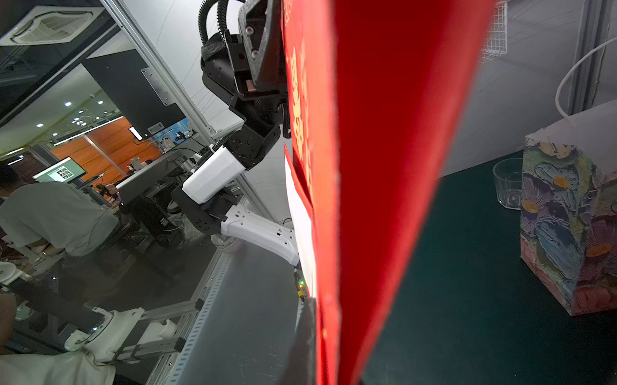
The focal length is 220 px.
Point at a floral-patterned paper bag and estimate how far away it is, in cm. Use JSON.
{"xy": [568, 202], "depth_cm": 29.5}
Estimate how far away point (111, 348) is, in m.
0.712
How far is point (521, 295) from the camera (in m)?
0.401
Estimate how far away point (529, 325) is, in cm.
36.6
